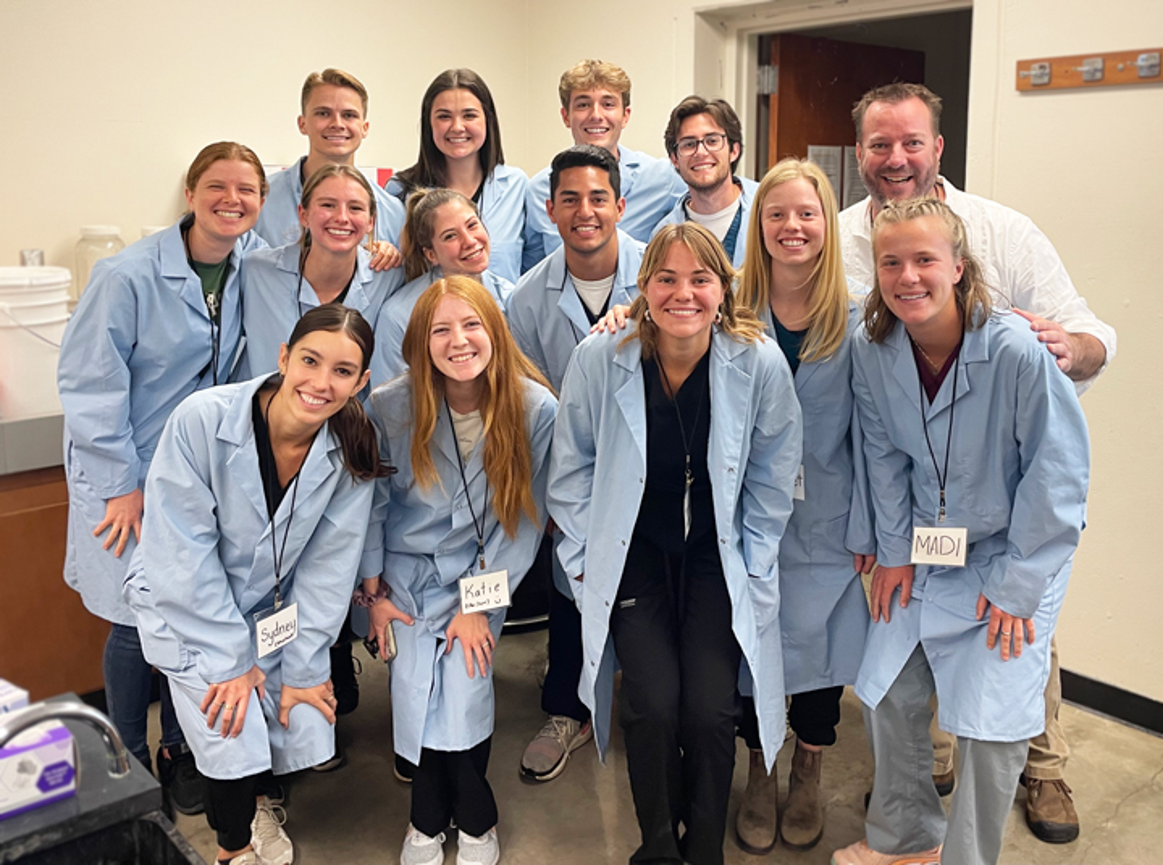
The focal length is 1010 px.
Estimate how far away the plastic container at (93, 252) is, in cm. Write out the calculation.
Endpoints: (119, 229), (74, 281)
Actual size ≈ 22.5 cm
Size in pixels = √((119 - 74)² + (281 - 229)²) = 69 px
Distance from the camera = focal length × actual size / size in pixels = 1010 × 22.5 / 69 = 329.3 cm
